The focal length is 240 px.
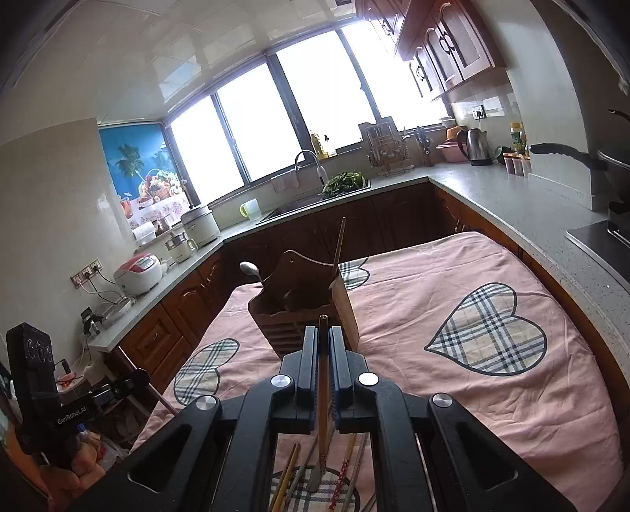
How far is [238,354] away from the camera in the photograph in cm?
48.7

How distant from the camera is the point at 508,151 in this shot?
0.89 metres

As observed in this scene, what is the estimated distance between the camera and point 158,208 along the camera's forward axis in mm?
1830

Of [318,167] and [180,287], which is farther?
[318,167]

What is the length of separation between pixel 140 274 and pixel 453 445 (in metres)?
1.49

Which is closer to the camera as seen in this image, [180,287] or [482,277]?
[482,277]

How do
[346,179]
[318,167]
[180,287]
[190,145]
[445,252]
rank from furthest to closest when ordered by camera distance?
[190,145]
[318,167]
[346,179]
[180,287]
[445,252]

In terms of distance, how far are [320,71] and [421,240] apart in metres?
1.66

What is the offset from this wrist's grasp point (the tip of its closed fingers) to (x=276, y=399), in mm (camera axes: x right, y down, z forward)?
(-16, 6, -58)

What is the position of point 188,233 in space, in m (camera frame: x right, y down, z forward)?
(-1.008, -0.282, 1.652)

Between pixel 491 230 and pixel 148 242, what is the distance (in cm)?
208.2

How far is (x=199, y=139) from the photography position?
201.4 cm

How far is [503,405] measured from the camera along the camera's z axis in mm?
194

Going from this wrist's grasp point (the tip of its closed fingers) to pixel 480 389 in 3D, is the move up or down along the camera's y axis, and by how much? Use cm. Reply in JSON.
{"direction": "down", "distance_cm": 11.5}

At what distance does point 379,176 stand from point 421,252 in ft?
4.06

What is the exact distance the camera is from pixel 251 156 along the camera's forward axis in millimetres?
2060

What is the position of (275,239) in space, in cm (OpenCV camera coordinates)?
(-29.4, -19.9, 156.2)

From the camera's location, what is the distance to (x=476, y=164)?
110.1 cm

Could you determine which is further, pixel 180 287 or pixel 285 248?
pixel 285 248

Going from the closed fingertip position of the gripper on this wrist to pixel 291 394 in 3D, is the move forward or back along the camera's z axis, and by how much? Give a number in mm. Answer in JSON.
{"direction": "back", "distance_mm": 54}

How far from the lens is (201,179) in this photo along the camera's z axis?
222.8 cm

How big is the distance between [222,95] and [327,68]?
3.425ft

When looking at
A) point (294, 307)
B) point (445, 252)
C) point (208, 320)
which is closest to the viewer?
point (294, 307)

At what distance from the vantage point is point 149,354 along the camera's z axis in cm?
90.2

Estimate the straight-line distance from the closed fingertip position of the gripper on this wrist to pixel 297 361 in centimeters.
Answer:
3.7

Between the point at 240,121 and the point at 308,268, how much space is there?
2.19 meters

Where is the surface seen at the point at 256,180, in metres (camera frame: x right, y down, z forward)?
(-0.607, -0.850, 2.131)
